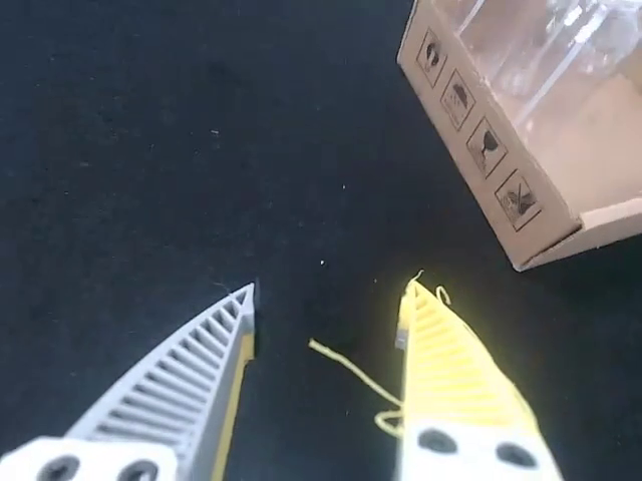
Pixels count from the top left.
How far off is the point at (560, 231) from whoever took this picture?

187 millimeters

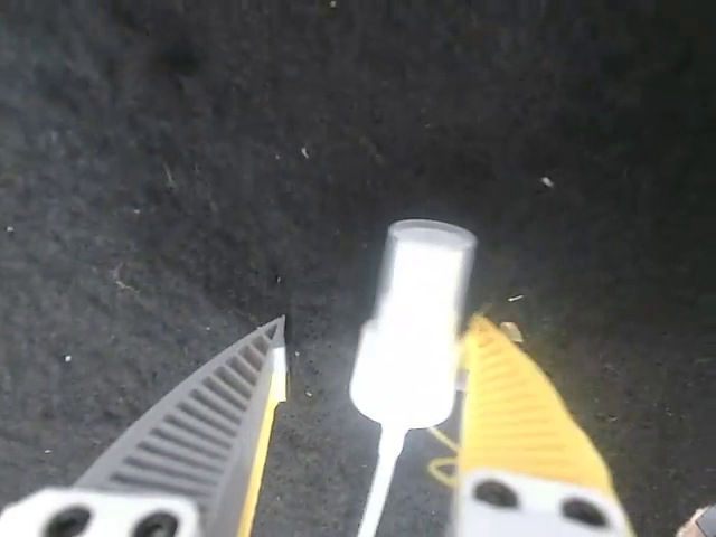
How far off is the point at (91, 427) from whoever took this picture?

144 millimeters

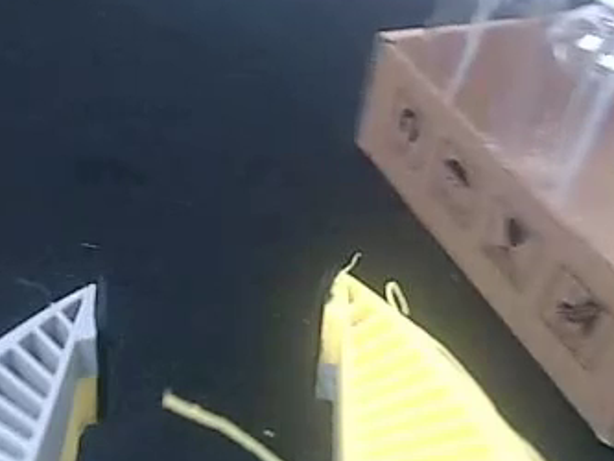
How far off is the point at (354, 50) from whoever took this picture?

413 millimeters

